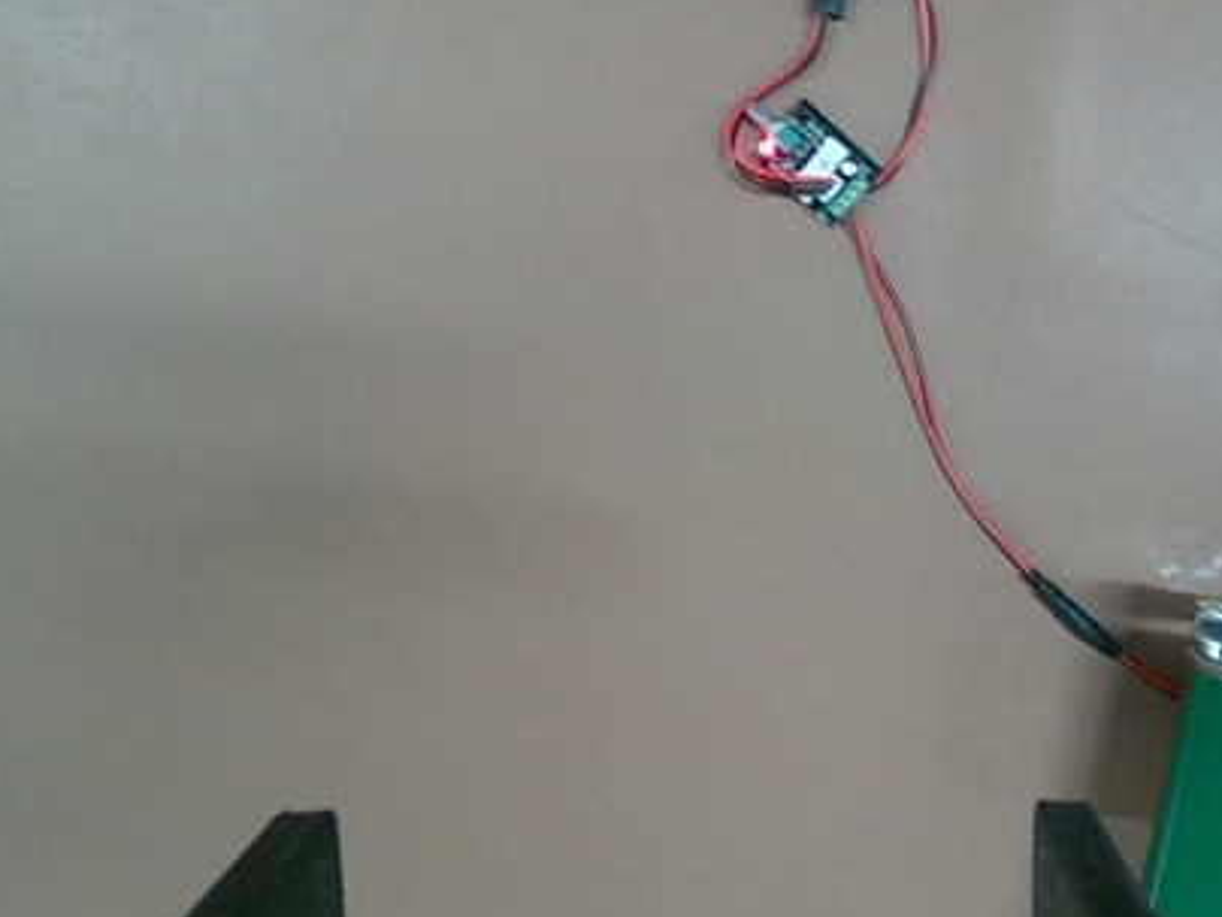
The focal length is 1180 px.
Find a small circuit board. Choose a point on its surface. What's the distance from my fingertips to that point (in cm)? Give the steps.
Where the fingertips would meet: at (695, 832), depth: about 16.4 cm
Small circuit board: at (803, 146), depth: about 52.8 cm
Ahead = object depth - fingertip depth = 52.8 - 16.4 = 36.4 cm
Right of the fingertips: about 2.6 cm
Down from the fingertips: about -17.1 cm
Distance = sqrt(ahead^2 + right^2 + down^2) = sqrt(36.4^2 + 2.6^2 + (-17.1)^2) = 40.3 cm
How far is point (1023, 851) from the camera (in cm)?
57.8
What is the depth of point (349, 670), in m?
0.559
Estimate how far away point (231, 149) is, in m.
0.529
